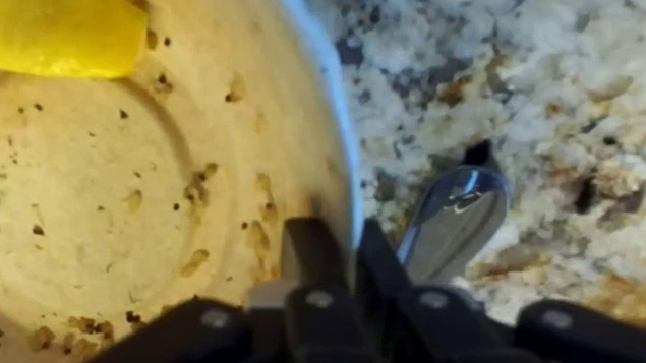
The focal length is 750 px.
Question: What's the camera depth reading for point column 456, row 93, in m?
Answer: Approximately 0.209 meters

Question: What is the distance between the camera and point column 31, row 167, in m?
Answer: Approximately 0.236 meters

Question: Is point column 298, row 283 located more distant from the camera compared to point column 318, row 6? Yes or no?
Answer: No

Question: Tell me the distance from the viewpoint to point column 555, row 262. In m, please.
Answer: Approximately 0.215 meters

